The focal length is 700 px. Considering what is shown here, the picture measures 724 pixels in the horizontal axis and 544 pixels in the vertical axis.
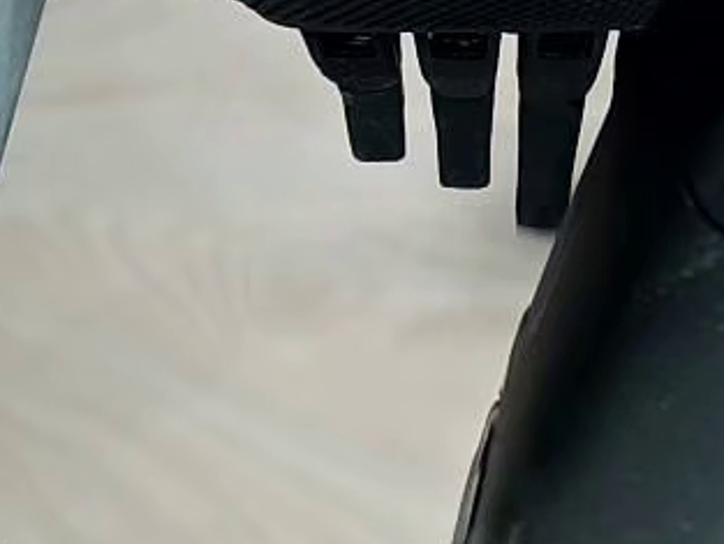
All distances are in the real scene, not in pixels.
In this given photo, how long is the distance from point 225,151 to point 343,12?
0.347 metres

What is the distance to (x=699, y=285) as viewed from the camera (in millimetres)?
57

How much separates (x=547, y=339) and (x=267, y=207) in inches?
12.41

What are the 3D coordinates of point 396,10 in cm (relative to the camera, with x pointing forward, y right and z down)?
(7.1, 0.3, -2.7)

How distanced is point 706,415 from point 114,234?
0.473 metres

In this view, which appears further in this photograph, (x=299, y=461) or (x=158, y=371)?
(x=158, y=371)

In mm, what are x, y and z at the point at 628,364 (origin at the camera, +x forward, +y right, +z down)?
(65, 25, 9)

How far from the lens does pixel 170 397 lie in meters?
0.428

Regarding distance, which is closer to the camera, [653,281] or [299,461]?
[653,281]

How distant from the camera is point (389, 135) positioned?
0.144 meters

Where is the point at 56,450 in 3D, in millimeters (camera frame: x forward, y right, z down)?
(520, -191, 112)

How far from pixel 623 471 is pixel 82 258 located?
49.9cm

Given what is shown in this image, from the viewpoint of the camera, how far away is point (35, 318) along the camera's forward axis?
56.8cm

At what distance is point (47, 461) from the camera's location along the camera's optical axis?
53.0 centimetres

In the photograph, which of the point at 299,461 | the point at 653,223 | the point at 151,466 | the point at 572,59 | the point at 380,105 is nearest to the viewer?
the point at 653,223

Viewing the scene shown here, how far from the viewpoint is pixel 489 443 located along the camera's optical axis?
0.091 metres

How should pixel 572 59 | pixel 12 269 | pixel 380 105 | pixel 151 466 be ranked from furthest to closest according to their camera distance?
1. pixel 12 269
2. pixel 151 466
3. pixel 380 105
4. pixel 572 59

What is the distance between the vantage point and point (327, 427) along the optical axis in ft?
1.094

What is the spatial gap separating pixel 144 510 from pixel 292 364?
145 mm

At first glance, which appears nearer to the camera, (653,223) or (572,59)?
(653,223)

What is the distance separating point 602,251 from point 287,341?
301 millimetres

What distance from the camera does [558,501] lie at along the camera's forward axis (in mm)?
79

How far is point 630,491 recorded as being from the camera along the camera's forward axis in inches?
2.91
